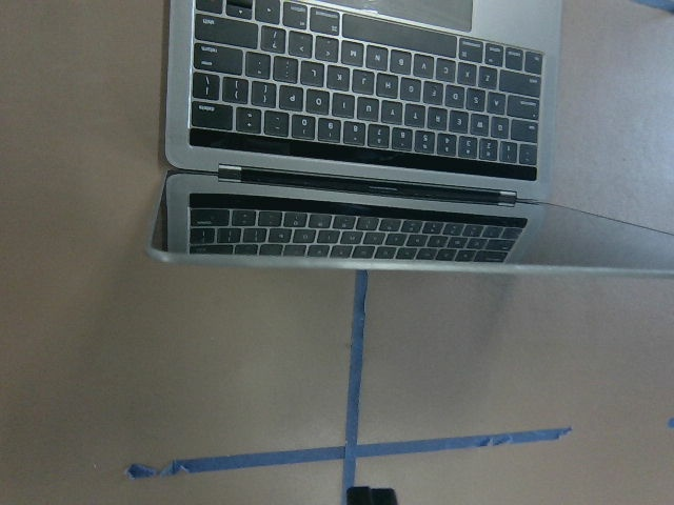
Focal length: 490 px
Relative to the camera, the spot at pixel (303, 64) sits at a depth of 34.1 cm.
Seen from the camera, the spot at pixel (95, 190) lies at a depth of 31.3 cm.
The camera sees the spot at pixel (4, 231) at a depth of 29.8 cm.
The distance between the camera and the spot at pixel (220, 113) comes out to 32.5 cm.
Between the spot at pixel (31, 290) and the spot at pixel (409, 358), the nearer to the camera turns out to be the spot at pixel (31, 290).
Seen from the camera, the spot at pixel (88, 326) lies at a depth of 31.6 cm.
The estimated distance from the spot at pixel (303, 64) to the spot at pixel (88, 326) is 22.7 cm.
